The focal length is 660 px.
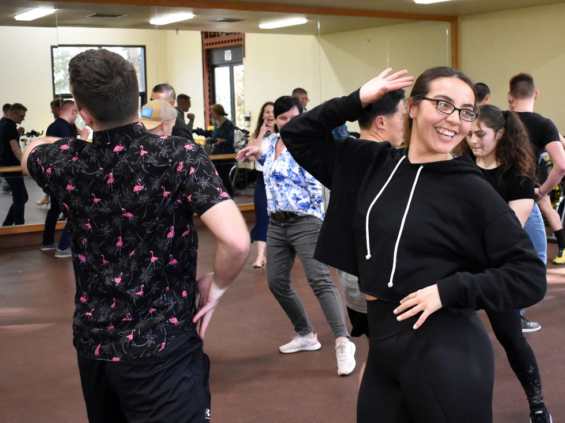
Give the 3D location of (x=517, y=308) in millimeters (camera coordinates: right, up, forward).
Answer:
(572, -235, 1615)

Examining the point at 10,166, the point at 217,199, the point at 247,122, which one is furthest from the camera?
the point at 247,122

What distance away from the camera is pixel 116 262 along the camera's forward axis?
167 cm

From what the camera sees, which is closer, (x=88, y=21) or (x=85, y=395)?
(x=85, y=395)

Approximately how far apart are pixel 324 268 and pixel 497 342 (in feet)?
4.17

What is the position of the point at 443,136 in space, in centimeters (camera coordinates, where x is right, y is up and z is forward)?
(41, 19, 171)

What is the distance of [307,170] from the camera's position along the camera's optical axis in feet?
6.46

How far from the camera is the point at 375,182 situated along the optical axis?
1807mm

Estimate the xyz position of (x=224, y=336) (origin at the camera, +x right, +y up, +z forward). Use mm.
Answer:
(-382, -820, 4358)

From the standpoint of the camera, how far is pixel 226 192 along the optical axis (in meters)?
1.67

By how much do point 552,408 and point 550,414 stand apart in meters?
0.16

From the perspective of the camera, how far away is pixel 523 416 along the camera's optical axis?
306 cm

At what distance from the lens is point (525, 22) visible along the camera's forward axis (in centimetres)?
949

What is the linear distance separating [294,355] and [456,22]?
813 cm

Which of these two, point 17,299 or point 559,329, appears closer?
point 559,329

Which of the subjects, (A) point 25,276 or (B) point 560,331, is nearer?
(B) point 560,331

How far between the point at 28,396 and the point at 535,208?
10.2ft

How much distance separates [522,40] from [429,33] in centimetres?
150

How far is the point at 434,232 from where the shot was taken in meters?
1.65

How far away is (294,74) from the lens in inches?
391

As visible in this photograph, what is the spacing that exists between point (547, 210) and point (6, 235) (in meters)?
6.07

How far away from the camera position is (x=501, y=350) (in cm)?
395

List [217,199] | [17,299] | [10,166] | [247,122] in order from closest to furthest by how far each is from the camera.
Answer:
[217,199], [17,299], [10,166], [247,122]
